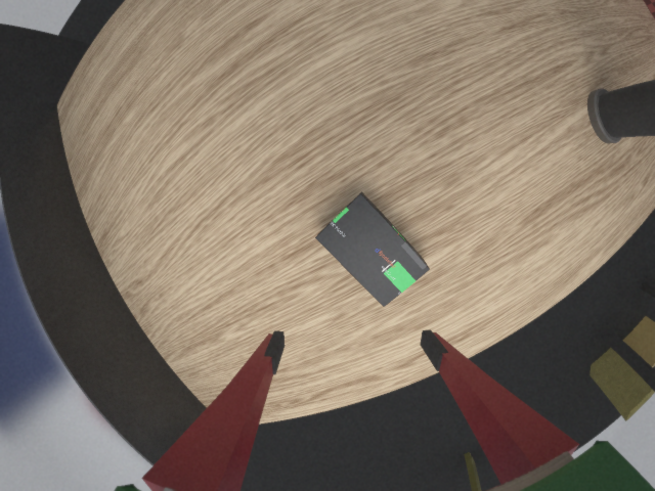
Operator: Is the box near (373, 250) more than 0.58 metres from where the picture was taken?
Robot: no
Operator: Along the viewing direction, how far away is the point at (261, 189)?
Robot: 0.321 metres
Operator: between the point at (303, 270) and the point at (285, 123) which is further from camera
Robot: the point at (303, 270)
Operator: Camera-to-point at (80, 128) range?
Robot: 0.351 metres
